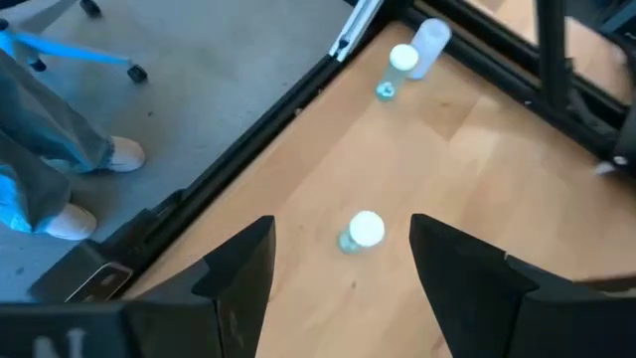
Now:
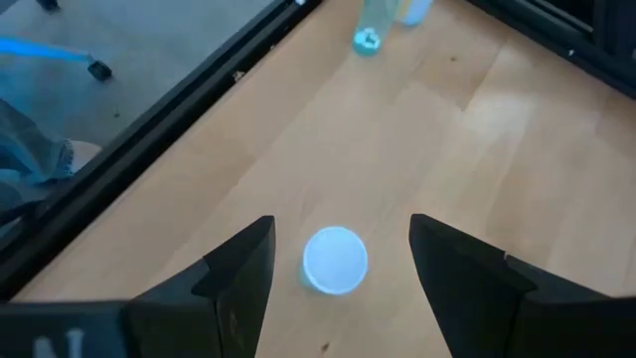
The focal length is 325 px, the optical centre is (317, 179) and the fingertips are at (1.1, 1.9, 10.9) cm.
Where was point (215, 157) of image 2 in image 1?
[285, 168]
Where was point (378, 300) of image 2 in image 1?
[387, 259]
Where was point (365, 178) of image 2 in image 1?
[381, 186]
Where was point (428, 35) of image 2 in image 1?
[429, 86]
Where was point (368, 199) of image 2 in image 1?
[383, 200]
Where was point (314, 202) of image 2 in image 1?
[348, 201]
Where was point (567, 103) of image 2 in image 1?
[523, 139]
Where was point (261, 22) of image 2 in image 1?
[313, 74]
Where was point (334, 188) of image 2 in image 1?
[361, 192]
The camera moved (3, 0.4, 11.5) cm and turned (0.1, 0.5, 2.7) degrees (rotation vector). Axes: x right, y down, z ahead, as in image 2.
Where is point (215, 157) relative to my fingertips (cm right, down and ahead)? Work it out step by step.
Match in image 1: (285, 168)
Lens distortion: small
Corrected for the turn = (285, 168) rotated by (-0.1, -0.5, -2.7) degrees = (282, 170)
Parallax in x = 282 − 215 = 67 px
Pixels from centre = 282 − 317 = -35 px
Depth = (focal length × move right − pixels from centre × move ahead) / parallax = (325 × 3 − (-35) × 11.5) / 67 = (975 − (-402.5)) / 67 = 1377.5 / 67 = 20.6 cm
Right of the camera = (x − centre x) × depth / focal length = (215 − 317) × 20.6 / 325 = -6.5 cm
Down from the camera = (y − centre y) × depth / focal length = (157 − 179) × 20.6 / 325 = -1.4 cm
From the fingertips = (right, down, depth) − fingertips = (-6.5, -1.4, 20.6) − (1.1, 1.9, 10.9) = (-7.6, -3.3, 9.7) cm
Between the fingers? no
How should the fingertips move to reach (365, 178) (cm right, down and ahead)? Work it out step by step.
Match in image 1: (381, 186)
Lens distortion: small
Corrected for the turn = (381, 186) rotated by (-0.1, -0.5, -2.7) degrees = (378, 184)
Parallax in x = 378 − 365 = 13 px
Pixels from centre = 378 − 317 = 61 px
Depth = (focal length × move right − pixels from centre × move ahead) / parallax = (325 × 3 − 61 × 11.5) / 13 = (975 − 701.5) / 13 = 273.5 / 13 = 21.0 cm
Right of the camera = (x − centre x) × depth / focal length = (365 − 317) × 21.0 / 325 = 3.1 cm
Down from the camera = (y − centre y) × depth / focal length = (178 − 179) × 21.0 / 325 = -0.1 cm
From the fingertips = (right, down, depth) − fingertips = (3.1, -0.1, 21.0) − (1.1, 1.9, 10.9) = (2.0, -2.0, 10.1) cm
Between the fingers? no
